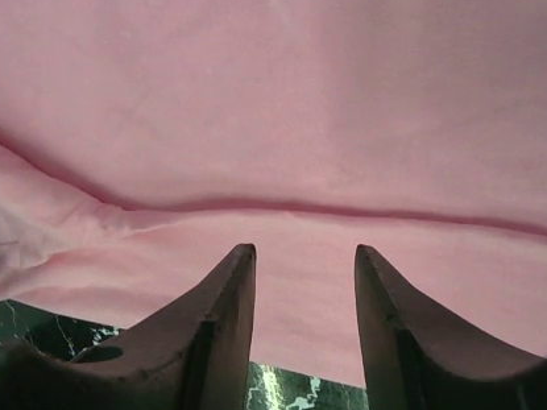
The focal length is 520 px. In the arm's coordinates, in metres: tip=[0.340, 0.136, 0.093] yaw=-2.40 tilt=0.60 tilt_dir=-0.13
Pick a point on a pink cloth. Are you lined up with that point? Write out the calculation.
Pink cloth: pixel (455, 69)
Where the gripper would land if lowered straight down: (384, 158)
Error right in the image ≈ 0.026 m
Error up in the image ≈ 0.040 m
Image right, in the arm's axes = (cos(yaw), sin(yaw)) = (cos(-2.40), sin(-2.40)) = (-0.737, -0.675)
Image up, in the arm's axes = (-sin(yaw), cos(yaw)) = (0.675, -0.737)
Move = error right × image right + error up × image up = 0.026 × (-0.737, -0.675) + 0.040 × (0.675, -0.737) = (0.008, -0.047) m
Goal = tip + move = (0.340, 0.136) + (0.008, -0.047) = (0.348, 0.089) m
Distance to move = √(0.008² + (-0.047)²) = 0.048 m
Lined up (within 0.02 m)? 0.048 ≥ 0.02, so no
